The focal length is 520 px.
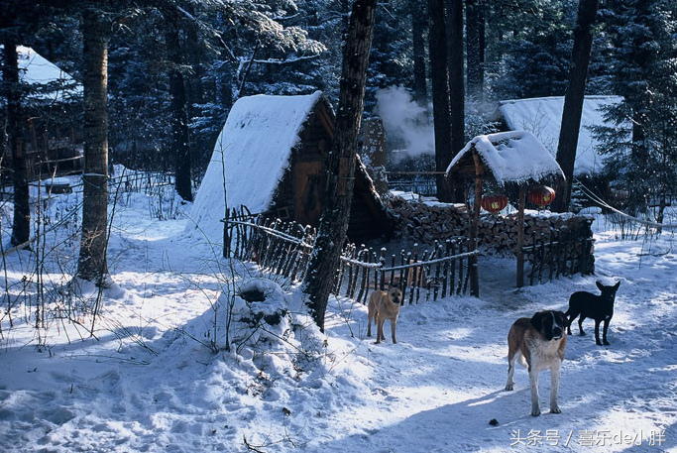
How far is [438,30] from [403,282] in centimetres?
878

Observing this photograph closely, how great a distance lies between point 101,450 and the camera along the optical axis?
407 centimetres

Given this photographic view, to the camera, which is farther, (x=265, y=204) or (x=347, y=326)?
(x=265, y=204)

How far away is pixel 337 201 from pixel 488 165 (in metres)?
4.71

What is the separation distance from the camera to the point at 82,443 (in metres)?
4.12

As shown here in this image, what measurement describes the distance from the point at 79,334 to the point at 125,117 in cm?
2548

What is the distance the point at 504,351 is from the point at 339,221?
10.6ft

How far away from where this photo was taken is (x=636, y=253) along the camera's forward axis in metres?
13.5

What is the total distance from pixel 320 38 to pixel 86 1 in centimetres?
2220

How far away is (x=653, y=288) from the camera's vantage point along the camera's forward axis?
10.8m

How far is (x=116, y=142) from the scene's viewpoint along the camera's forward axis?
26.8 meters

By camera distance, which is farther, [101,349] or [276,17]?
[276,17]

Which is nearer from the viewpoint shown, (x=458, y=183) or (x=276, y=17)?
(x=458, y=183)

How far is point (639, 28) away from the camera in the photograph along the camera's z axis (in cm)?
1806

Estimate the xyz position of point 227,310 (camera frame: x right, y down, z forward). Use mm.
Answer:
(-1246, 945, 5836)

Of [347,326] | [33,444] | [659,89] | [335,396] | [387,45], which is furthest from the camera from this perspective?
[387,45]

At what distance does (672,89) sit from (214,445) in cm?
2050

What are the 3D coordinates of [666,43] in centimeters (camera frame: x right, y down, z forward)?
(1157, -647, 1834)

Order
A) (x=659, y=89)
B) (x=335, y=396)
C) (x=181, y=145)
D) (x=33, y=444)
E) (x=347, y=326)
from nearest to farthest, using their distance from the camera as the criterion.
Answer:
(x=33, y=444) < (x=335, y=396) < (x=347, y=326) < (x=659, y=89) < (x=181, y=145)

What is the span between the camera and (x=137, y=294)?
28.4 feet

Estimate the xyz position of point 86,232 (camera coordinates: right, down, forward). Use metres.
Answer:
(-3.94, 0.09, 8.15)

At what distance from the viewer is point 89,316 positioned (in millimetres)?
6840

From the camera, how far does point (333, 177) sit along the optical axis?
21.1ft
